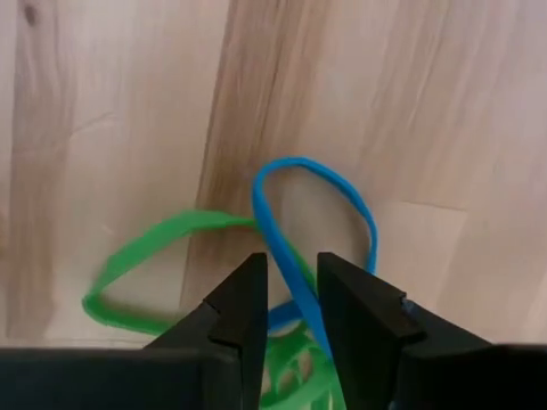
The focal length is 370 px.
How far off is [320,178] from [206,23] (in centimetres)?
5.2

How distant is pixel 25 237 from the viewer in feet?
0.305

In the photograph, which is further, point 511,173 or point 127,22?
point 511,173

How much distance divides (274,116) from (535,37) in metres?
0.087

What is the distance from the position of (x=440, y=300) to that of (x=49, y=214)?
0.434 ft

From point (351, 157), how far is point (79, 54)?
7.8cm

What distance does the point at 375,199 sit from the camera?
118mm

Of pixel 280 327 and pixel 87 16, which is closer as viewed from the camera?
pixel 87 16

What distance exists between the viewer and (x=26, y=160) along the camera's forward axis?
88mm

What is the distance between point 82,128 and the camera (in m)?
0.090

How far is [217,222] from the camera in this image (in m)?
0.104

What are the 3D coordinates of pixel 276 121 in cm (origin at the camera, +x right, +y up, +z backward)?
(0.1, 2.3, -10.3)

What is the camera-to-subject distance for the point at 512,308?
15.0 centimetres

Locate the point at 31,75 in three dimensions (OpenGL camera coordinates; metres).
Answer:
(-0.057, 0.030, -0.084)

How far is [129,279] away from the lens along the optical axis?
10.4 centimetres

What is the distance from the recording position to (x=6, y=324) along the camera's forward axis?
3.86 inches
